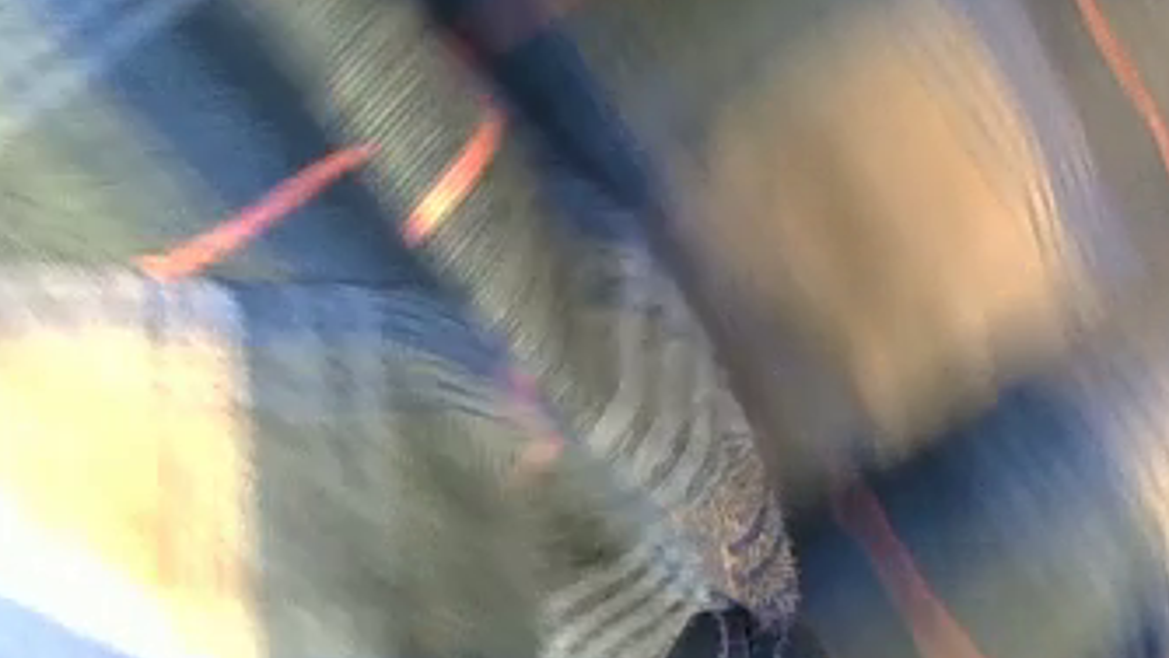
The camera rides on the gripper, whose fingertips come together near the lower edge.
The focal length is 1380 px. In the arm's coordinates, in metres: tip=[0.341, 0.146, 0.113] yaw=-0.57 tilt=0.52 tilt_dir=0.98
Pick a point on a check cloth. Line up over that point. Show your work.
Check cloth: pixel (1167, 190)
Where the gripper would land: (756, 390)
Error right in the image ≈ 0.068 m
Error up in the image ≈ 0.037 m
Image right, in the arm's axes = (cos(yaw), sin(yaw)) = (cos(-0.57), sin(-0.57)) = (0.842, -0.540)
Image up, in the arm's axes = (-sin(yaw), cos(yaw)) = (0.540, 0.842)
Move = error right * image right + error up * image up = 0.068 * (0.842, -0.540) + 0.037 * (0.540, 0.842) = (0.077, -0.006) m
Goal = tip + move = (0.341, 0.146) + (0.077, -0.006) = (0.418, 0.140) m
Length of the move = sqrt(0.077^2 + (-0.006)^2) = 0.077 m
Already lined up (within 0.02 m)? 0.077 >= 0.02, so no
